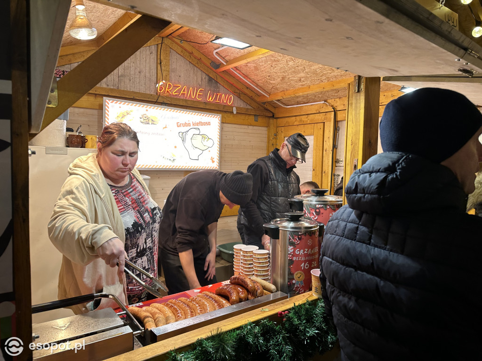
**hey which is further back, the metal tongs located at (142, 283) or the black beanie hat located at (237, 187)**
black beanie hat

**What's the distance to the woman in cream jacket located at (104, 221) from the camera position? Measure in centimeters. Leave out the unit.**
186.3

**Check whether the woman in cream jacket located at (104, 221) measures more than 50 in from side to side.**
no

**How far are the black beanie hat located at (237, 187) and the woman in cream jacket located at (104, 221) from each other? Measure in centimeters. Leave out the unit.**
88.0

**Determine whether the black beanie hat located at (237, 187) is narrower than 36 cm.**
yes

